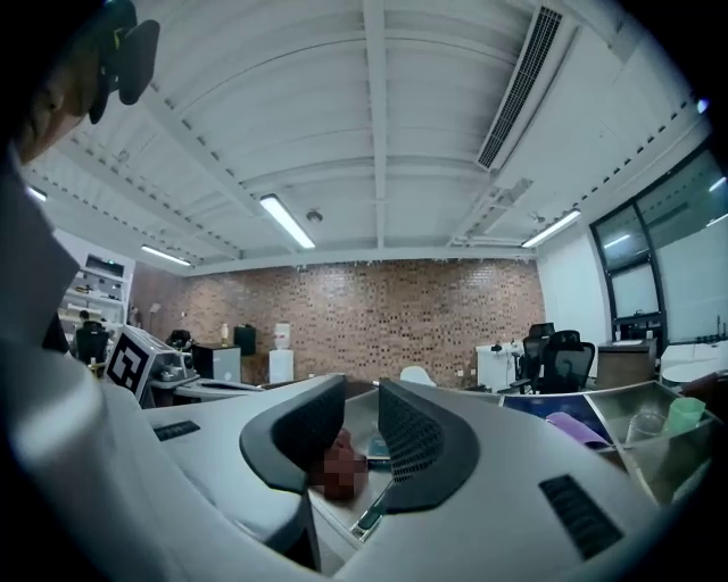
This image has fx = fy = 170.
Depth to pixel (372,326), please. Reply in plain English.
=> The camera is separated from pixel (372,326) by 355.7 centimetres.
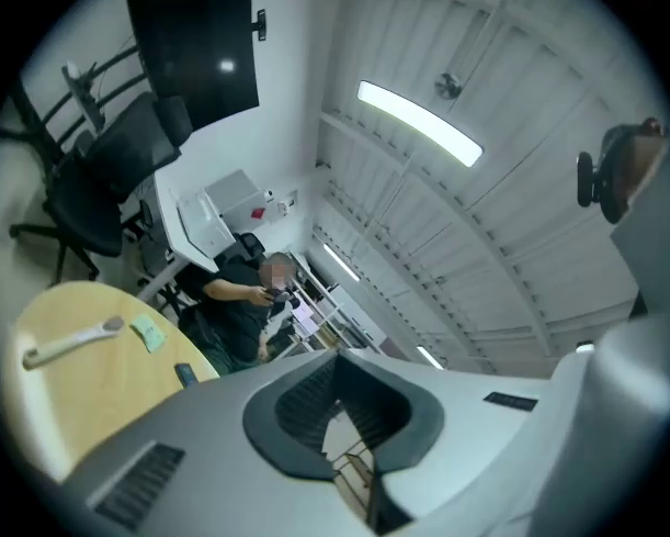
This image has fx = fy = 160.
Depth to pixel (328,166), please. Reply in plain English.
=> The camera is separated from pixel (328,166) by 341.4 centimetres.
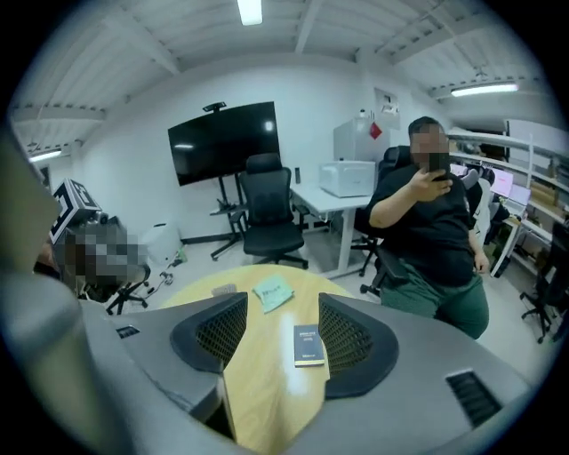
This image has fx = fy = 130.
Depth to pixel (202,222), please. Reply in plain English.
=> The camera is separated from pixel (202,222) by 249.5 centimetres.
